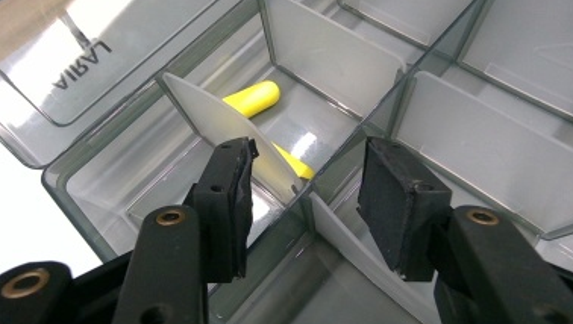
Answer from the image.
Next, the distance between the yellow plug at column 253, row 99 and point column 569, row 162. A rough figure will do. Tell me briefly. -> 10 cm
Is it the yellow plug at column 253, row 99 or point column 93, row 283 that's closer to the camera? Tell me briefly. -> That would be point column 93, row 283.
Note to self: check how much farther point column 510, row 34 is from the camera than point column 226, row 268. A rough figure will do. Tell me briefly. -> Point column 510, row 34 is farther by 5 cm.
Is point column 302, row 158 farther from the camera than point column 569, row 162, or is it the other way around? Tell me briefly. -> Looks like point column 302, row 158.
